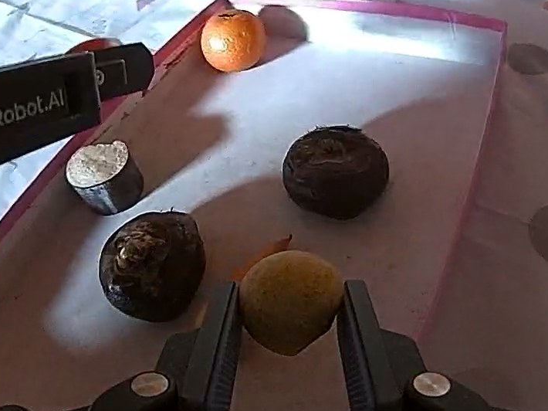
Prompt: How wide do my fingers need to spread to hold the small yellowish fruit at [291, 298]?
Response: About 2.7 centimetres.

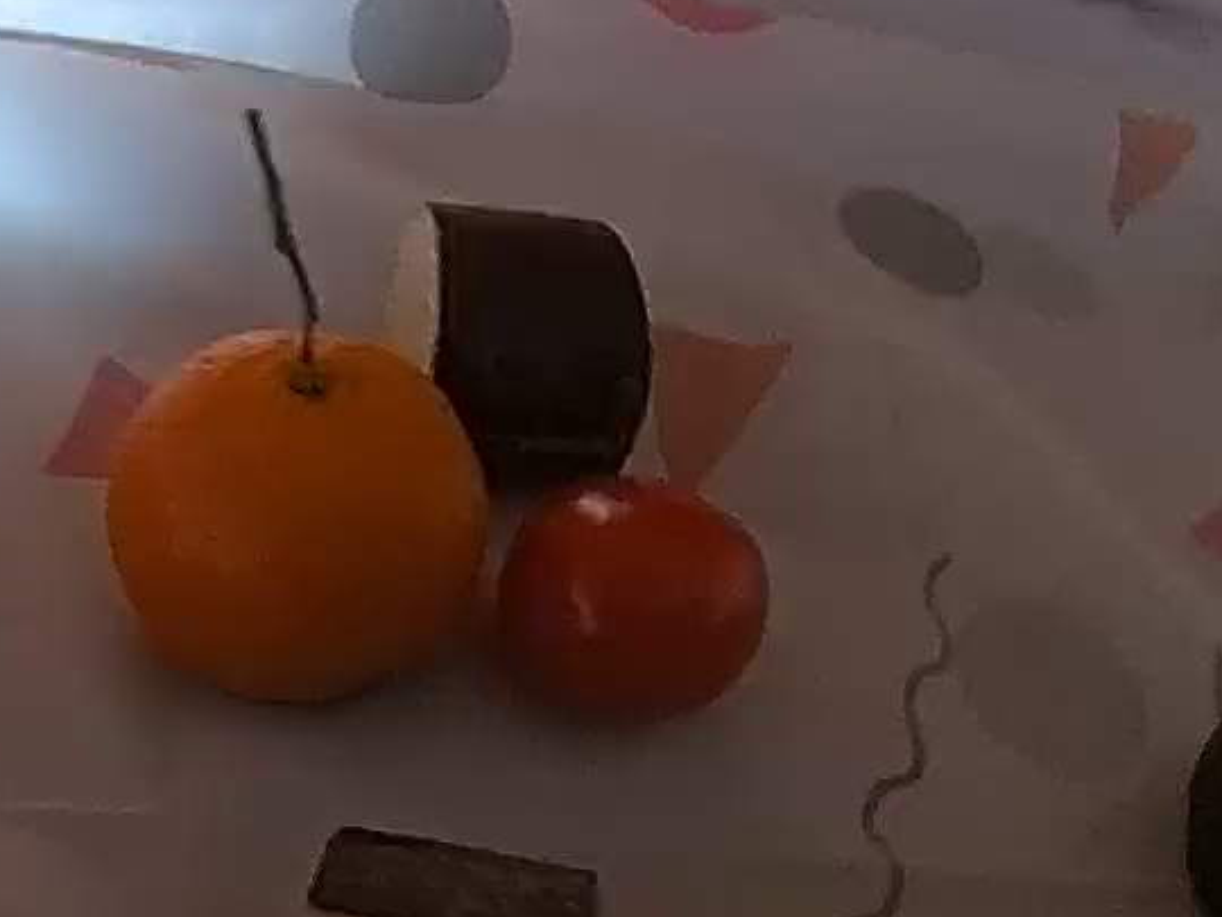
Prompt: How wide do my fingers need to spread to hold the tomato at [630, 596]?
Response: About 3.1 centimetres.

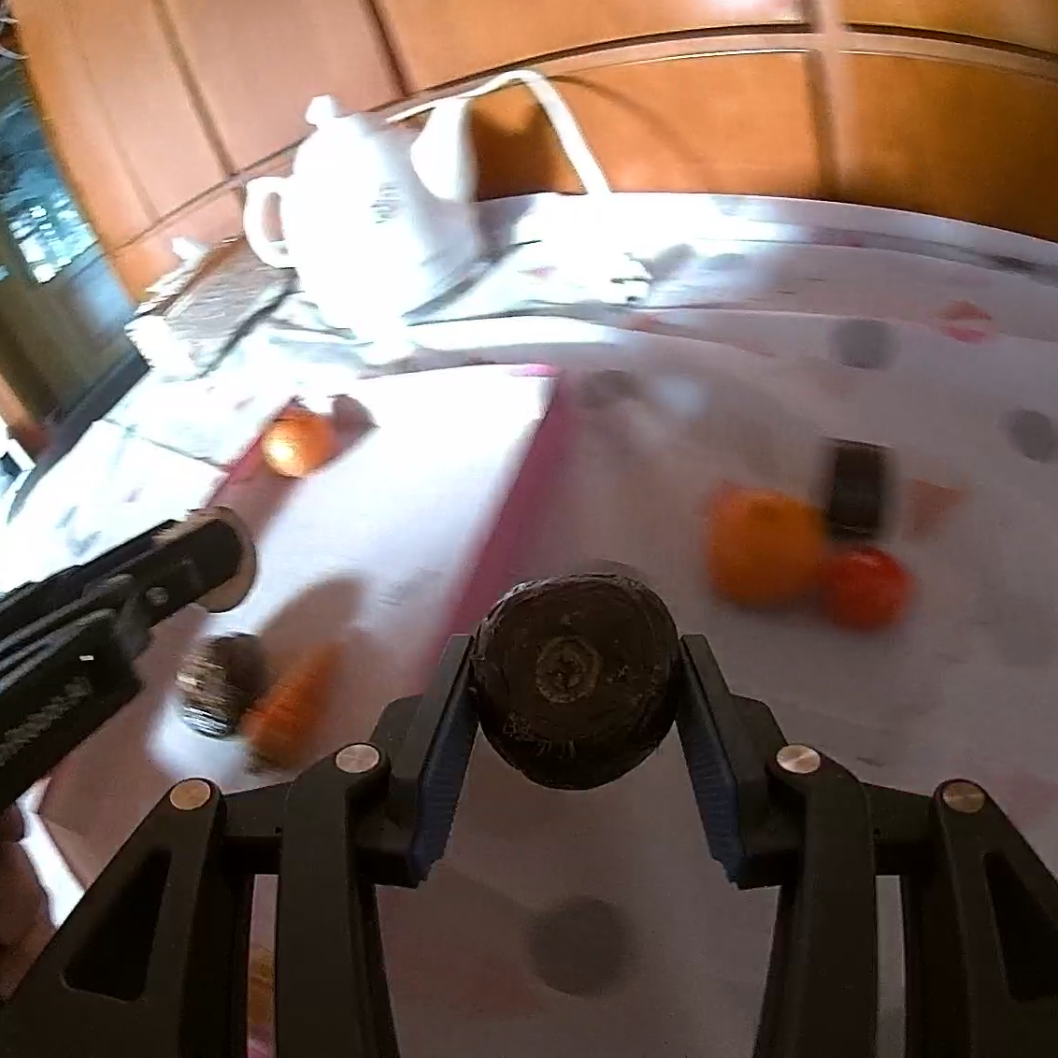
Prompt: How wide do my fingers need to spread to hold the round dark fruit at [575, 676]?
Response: About 3.9 centimetres.

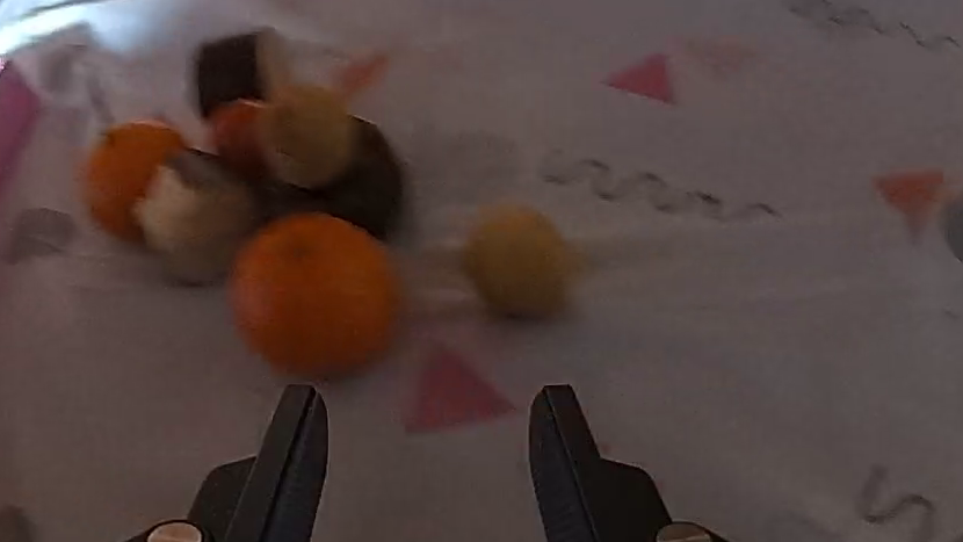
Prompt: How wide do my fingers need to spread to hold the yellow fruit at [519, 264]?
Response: About 3.0 centimetres.

